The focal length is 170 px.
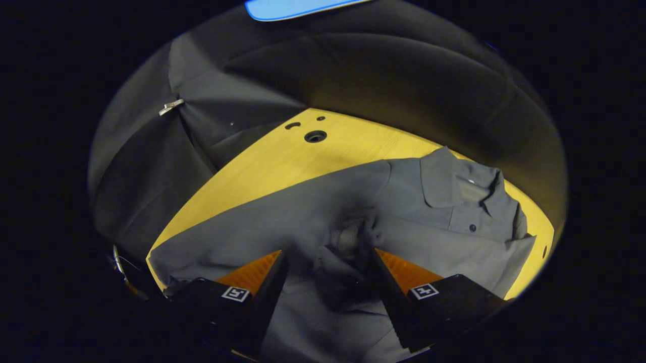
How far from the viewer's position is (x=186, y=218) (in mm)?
254

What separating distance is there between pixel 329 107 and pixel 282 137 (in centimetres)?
16.8

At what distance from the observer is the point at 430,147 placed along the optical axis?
0.987ft

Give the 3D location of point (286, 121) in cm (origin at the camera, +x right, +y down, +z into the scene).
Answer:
(-10.9, -21.4, 43.3)

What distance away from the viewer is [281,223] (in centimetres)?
22.8

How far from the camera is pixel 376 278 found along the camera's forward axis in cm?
10.8

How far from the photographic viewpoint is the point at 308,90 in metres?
0.355

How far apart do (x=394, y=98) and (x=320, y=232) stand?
11.99 inches

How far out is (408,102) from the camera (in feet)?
0.792

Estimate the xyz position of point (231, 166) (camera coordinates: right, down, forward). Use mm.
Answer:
(-219, -53, 337)

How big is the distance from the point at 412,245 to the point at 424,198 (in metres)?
0.091

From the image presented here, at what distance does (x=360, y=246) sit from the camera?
0.608ft

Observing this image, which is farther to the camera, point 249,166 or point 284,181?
point 249,166

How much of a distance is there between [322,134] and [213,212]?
30.8 cm

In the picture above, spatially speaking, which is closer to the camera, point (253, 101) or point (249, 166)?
point (249, 166)

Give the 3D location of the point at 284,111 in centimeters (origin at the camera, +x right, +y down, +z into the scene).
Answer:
(-12.3, -26.4, 44.4)

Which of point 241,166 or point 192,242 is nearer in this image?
point 192,242

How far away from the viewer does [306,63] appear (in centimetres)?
24.7

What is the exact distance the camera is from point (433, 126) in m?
0.258

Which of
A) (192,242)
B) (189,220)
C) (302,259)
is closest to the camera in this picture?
(302,259)

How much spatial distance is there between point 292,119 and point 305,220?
0.355 m

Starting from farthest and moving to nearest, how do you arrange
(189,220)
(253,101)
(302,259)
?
1. (253,101)
2. (189,220)
3. (302,259)

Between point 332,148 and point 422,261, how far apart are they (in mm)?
283
